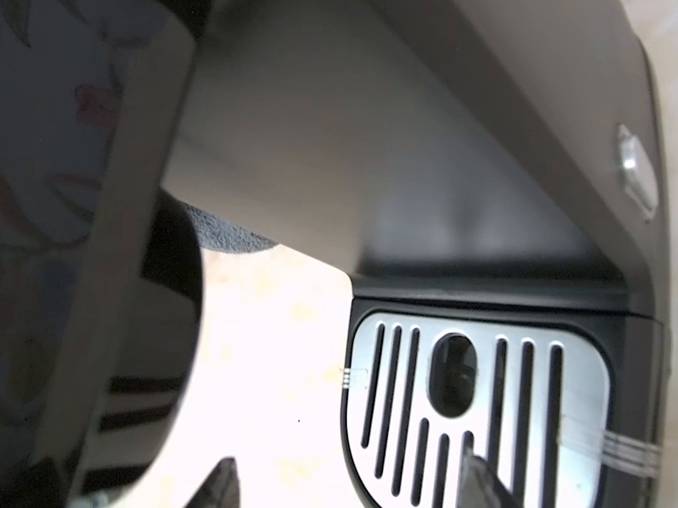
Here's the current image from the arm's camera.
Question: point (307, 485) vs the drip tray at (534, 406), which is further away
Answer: Point (307, 485)

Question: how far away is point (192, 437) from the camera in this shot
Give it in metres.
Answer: 0.312 metres

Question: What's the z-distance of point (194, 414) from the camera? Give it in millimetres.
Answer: 317 millimetres

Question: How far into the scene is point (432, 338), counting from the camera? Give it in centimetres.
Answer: 17.0 centimetres

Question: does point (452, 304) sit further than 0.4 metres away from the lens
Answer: Nope

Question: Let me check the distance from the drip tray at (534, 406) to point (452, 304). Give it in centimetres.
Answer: 4.5 centimetres

